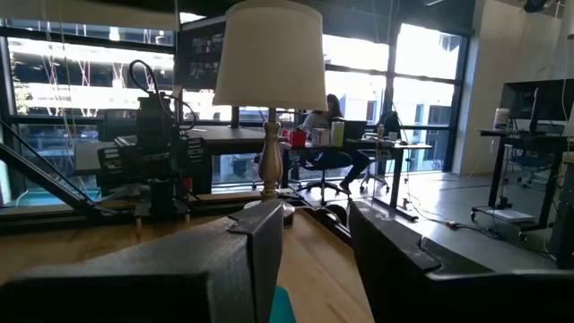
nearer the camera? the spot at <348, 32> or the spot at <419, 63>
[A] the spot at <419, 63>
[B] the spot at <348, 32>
B
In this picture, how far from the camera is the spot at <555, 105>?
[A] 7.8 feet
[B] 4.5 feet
A
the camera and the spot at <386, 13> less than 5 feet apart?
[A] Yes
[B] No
B
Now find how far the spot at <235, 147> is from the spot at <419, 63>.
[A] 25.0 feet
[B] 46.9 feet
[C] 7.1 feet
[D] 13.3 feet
D
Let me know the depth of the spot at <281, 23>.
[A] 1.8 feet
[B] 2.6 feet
A
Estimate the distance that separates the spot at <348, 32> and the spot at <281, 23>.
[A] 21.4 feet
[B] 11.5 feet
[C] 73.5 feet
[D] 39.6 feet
B
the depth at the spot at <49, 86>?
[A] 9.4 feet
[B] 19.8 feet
A
